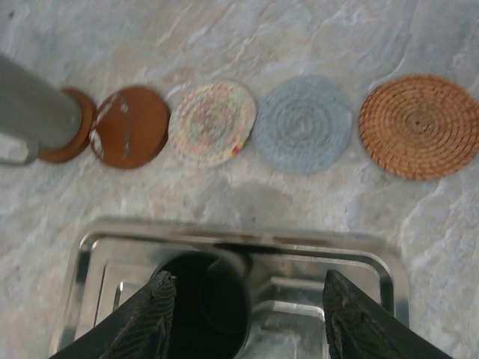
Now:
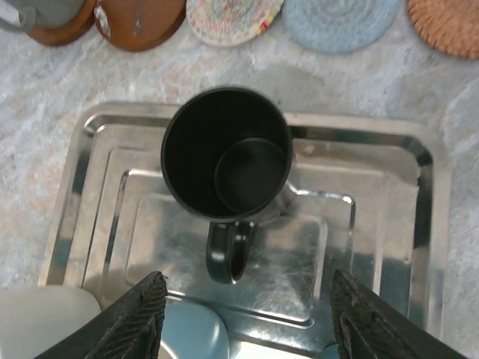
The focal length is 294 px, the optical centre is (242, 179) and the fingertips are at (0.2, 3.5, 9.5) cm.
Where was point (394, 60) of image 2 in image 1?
[352, 179]
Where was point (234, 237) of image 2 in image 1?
out of view
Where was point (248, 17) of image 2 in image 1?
[222, 141]
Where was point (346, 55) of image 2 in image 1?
[310, 175]
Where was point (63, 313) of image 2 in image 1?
out of view
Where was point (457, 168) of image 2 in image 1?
[415, 283]
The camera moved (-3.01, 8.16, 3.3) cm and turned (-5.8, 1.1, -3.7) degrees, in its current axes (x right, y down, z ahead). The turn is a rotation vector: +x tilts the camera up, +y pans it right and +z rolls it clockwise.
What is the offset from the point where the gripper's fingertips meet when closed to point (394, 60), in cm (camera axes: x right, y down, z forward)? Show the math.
Match in image 1: (352, 179)
Lens distortion: small
Corrected for the turn = (352, 179) rotated by (5.8, -1.1, 3.7) degrees = (347, 156)
Disparity in y = 156 - 60 = 96 px
Pixels from centre = 156 - 179 = -23 px
Depth = (focal length * move down - pixels from centre * move ahead) / disparity = (294 * 8.16 - (-23) * 3.3) / 96 = (2399.04 - (-75.9)) / 96 = 2474.94 / 96 = 25.8 cm
Right of the camera ≈ 13.5 cm
Down from the camera ≈ -10.7 cm
From the fingertips = (right, down, depth) - fingertips = (13.5, -10.7, 25.8) - (0.2, 3.5, 9.5) = (13.3, -14.2, 16.3) cm
Between the fingers? no
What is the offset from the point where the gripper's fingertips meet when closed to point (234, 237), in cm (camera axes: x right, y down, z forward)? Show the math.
Match in image 1: out of view, so can't triangulate
Depth by eye ≈ 18.4 cm
Right of the camera = (x - centre x) * depth / focal length = (234 - 242) * 18.4 / 294 = -0.5 cm
Down from the camera = (y - centre y) * depth / focal length = (237 - 179) * 18.4 / 294 = 3.6 cm
From the fingertips = (right, down, depth) - fingertips = (-0.5, 3.6, 18.4) - (0.2, 3.5, 9.5) = (-0.7, 0.1, 8.9) cm
Between the fingers? no
